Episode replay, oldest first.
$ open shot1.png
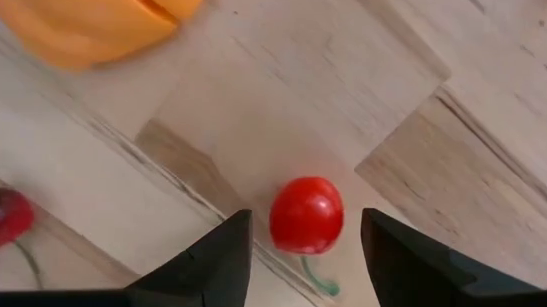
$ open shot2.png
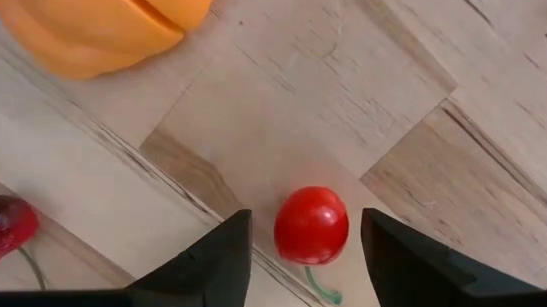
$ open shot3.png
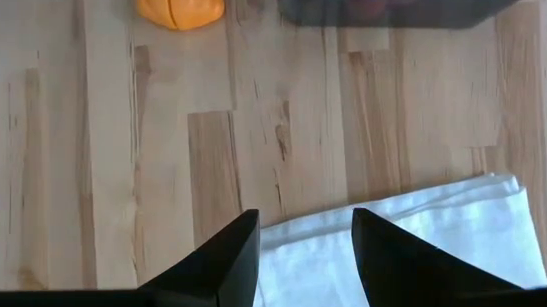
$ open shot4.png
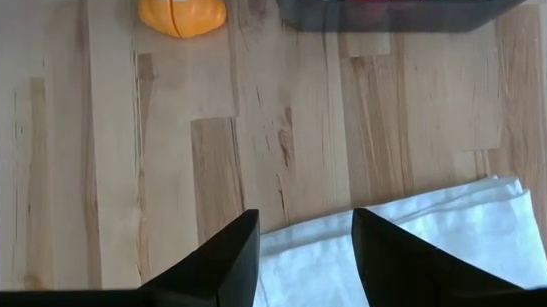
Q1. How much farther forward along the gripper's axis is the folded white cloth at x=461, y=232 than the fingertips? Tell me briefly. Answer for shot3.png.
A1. Roughly 0.125 m ahead of the tips.

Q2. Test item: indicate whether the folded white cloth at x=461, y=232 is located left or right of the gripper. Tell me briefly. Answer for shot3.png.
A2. Easy: right.

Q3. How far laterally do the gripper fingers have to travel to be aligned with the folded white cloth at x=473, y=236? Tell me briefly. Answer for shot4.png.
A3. Something like 0.141 m to the right.

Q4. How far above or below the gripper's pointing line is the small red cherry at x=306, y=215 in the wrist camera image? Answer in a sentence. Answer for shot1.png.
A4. It's 0.007 m up.

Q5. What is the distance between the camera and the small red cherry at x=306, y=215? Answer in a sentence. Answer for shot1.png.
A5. It's 0.100 m away.

